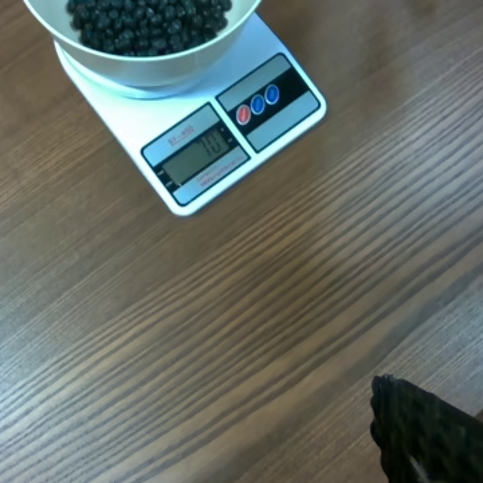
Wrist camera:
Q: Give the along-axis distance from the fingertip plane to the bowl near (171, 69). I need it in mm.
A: About 219 millimeters
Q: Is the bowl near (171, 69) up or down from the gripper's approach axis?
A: Up
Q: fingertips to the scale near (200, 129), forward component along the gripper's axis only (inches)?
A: About 10.5 inches
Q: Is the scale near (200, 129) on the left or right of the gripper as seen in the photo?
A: Right
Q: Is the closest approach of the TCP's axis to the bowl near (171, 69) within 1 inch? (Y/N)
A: N
